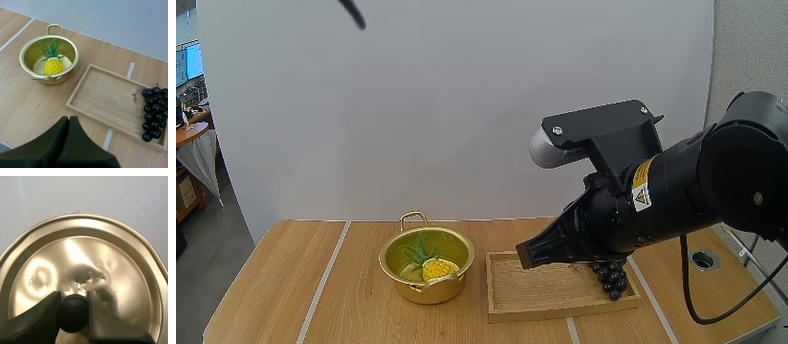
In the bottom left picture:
Question: Checking: how far is the spot at (49,204) from my camera right now (centimetres)?
Answer: 36.2

Question: Which one is less deep in the scene, the spot at (46,188) or the spot at (41,285)?
Answer: spot at (41,285)

Question: So how far away from us is the spot at (35,273) in this picture (centimetres)?
Answer: 14.7

Question: What depth would a depth sensor at the camera report for the spot at (2,205) (centimetres)?
Answer: 34.9

